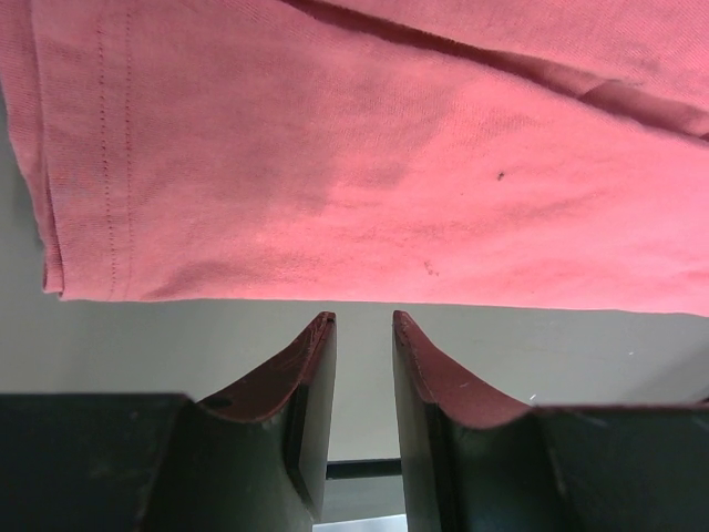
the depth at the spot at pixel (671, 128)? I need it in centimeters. approximately 17.6 cm
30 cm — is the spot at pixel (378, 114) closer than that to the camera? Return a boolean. true
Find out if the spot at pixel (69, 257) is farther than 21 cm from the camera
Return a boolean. false
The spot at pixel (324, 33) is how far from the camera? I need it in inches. approximately 4.5 in
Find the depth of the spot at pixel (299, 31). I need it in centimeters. approximately 11.4 cm
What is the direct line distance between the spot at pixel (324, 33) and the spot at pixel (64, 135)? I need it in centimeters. approximately 7.8 cm
